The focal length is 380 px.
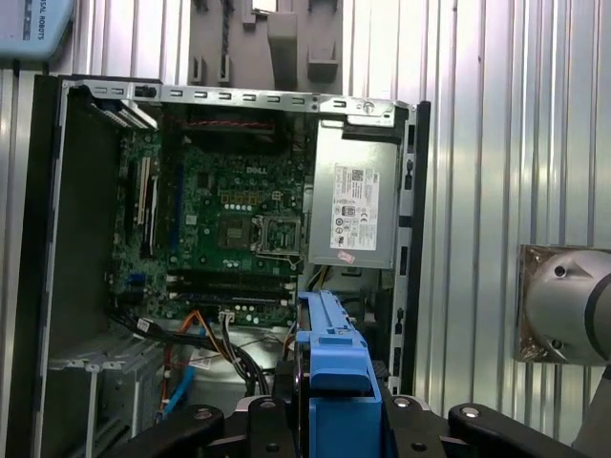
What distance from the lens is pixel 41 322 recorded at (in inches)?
13.29

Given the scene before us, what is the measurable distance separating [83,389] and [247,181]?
31.0cm

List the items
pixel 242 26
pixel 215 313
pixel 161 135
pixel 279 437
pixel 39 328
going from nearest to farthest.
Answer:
pixel 279 437, pixel 39 328, pixel 161 135, pixel 215 313, pixel 242 26

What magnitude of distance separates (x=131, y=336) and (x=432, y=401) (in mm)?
406

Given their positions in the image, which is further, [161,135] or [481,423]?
[161,135]

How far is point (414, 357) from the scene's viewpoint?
34.0 cm

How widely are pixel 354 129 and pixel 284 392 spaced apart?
10.76 inches

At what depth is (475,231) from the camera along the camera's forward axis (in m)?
0.519

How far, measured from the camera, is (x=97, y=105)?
365 mm

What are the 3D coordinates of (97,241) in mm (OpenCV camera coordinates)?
(-240, 10, 440)

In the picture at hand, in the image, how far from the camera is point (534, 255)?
507mm

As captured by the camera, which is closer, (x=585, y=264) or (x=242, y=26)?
(x=585, y=264)

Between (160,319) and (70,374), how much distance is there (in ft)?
0.400

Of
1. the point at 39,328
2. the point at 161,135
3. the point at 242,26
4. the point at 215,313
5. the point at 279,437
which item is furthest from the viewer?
the point at 242,26

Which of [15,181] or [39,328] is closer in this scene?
[39,328]

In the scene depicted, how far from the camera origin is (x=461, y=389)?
1.691 feet

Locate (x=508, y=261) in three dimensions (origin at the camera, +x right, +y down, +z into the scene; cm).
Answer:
(28.3, 4.0, 51.9)

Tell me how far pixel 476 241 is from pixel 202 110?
0.393 meters

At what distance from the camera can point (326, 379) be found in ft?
0.382

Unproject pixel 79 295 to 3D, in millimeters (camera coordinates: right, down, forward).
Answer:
(-239, 66, 401)

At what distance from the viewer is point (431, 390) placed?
0.514 metres

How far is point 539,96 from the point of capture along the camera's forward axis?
0.524 m

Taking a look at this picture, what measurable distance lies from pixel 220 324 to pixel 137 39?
40.3cm
